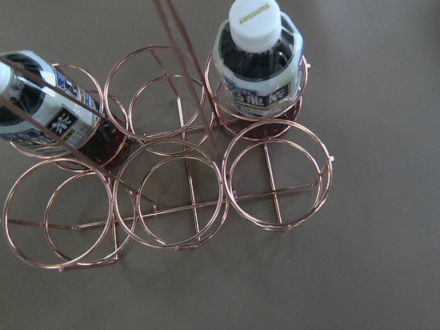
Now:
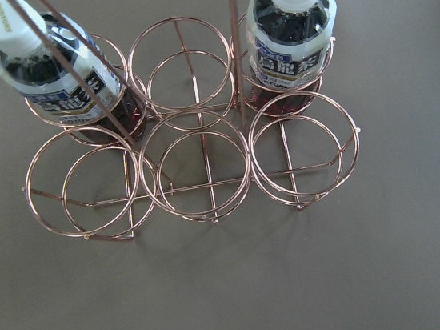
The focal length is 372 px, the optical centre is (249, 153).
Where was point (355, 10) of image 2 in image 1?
[340, 26]
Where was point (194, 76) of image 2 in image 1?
[178, 96]
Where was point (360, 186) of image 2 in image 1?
[343, 206]
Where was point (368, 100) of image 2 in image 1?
[352, 119]
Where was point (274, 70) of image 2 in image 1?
[245, 101]
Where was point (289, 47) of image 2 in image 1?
[254, 83]
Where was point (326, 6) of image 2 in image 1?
[291, 42]
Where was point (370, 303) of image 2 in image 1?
[351, 325]
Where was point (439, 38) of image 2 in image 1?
[426, 53]
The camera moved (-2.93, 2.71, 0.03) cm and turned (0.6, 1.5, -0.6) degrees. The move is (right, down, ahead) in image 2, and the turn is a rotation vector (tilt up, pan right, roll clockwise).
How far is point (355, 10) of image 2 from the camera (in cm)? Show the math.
Same point in image 1: (340, 26)
Lens distortion: small
With the camera's turn undone = (340, 26) rotated by (-0.6, -1.5, 0.6) degrees = (331, 32)
Parallax in x = 331 - 355 = -24 px
Pixels from centre = 331 - 249 = 82 px
Depth = (focal length * move right - pixels from centre * move ahead) / parallax = (372 * (-2.93) - 82 * 0.03) / (-24) = (-1089.96 - 2.46) / (-24) = -1092.42 / (-24) = 45.5 cm
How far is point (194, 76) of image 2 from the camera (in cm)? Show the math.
Same point in image 1: (178, 96)
Lens distortion: small
With the camera's turn undone = (178, 96) rotated by (-0.6, -1.5, 0.6) degrees = (169, 99)
Parallax in x = 169 - 194 = -25 px
Pixels from centre = 169 - 249 = -80 px
Depth = (focal length * move right - pixels from centre * move ahead) / parallax = (372 * (-2.93) - (-80) * 0.03) / (-25) = (-1089.96 - (-2.4)) / (-25) = -1087.56 / (-25) = 43.5 cm
